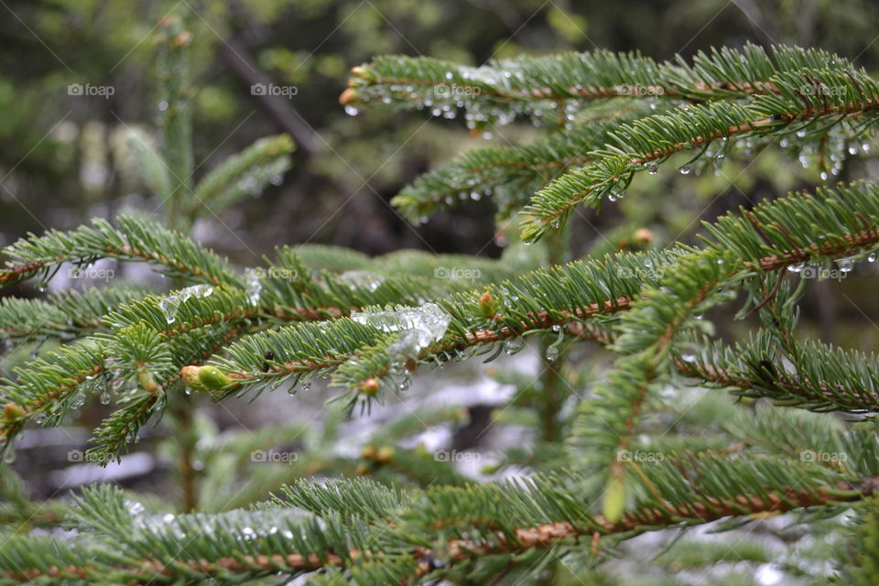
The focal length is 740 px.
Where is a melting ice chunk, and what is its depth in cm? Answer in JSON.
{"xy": [408, 326], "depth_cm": 25.7}
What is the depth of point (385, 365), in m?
0.24
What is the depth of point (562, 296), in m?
0.26
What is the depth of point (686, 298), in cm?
21.9
